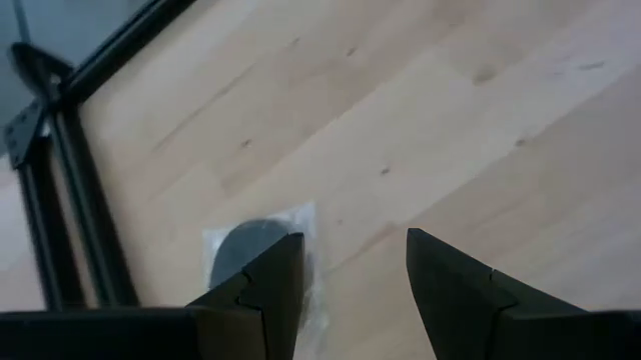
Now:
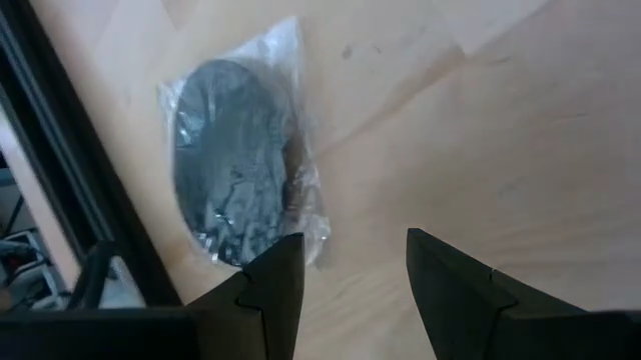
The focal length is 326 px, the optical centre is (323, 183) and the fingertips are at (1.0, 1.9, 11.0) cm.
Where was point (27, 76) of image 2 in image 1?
[85, 220]
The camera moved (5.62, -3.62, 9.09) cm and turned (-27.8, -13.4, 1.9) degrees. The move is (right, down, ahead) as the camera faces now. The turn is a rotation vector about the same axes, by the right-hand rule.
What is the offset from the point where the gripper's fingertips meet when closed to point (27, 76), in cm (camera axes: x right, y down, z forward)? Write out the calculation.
Match in image 1: (85, 220)
Lens distortion: small
Without the rotation = (85, 220) rotated by (27.8, 13.4, -1.9) degrees = (176, 67)
Shift in x = 176 - 27 = 149 px
Pixels from centre = 176 - 323 = -147 px
Depth = (focal length * move right - pixels from centre * move ahead) / shift = (326 * 5.62 - (-147) * 9.09) / 149 = (1832.12 - (-1336.23)) / 149 = 3168.35 / 149 = 21.3 cm
Right of the camera ~ -19.6 cm
Down from the camera ~ -7.1 cm
From the fingertips = (right, down, depth) - fingertips = (-19.6, -7.1, 21.3) - (1.0, 1.9, 11.0) = (-20.6, -9.0, 10.3) cm
If I closed now, would that point be between the fingertips? no
